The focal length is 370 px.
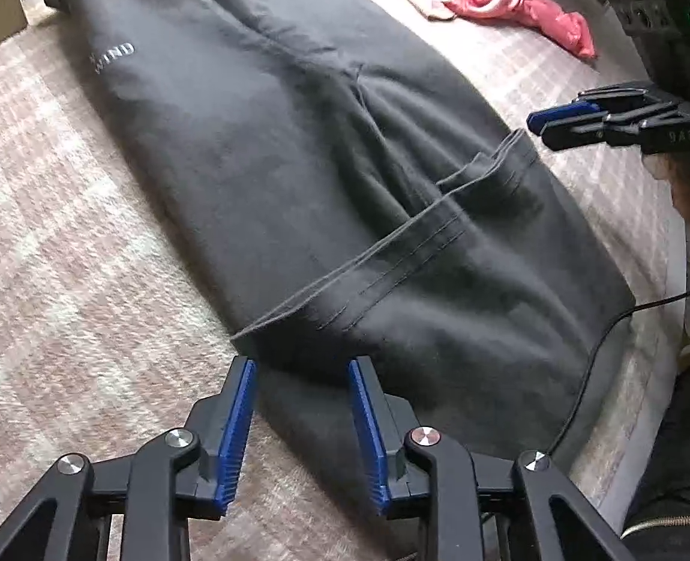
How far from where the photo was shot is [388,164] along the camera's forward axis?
0.186 metres

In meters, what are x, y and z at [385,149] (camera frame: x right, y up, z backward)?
(0.022, 0.068, -0.186)

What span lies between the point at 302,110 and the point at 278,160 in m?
0.036

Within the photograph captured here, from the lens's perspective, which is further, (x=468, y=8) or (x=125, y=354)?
(x=468, y=8)

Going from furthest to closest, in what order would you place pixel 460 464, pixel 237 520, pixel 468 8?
pixel 468 8, pixel 237 520, pixel 460 464

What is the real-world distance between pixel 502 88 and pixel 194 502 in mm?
383

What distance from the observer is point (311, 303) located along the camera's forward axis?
0.152 m

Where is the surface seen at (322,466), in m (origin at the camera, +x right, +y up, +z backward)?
(-0.009, -0.087, -0.159)

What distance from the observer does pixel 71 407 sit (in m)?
0.131

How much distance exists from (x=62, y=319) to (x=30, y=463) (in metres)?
0.079

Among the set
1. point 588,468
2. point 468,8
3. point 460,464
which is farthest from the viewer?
point 468,8

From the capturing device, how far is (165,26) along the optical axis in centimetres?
17.6

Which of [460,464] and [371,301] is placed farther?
[371,301]

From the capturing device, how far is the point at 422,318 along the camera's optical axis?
16.5 cm

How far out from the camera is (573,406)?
19.3cm

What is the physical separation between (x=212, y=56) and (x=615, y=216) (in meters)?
0.389

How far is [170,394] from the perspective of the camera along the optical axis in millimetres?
149

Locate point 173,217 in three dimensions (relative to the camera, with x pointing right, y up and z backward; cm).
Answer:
(-8.3, 3.1, -16.5)

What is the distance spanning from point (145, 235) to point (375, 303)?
4.64 inches

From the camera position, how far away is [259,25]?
194mm

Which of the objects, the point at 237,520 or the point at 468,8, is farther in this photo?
the point at 468,8

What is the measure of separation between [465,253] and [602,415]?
0.585 ft

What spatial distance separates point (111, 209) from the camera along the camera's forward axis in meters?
0.164
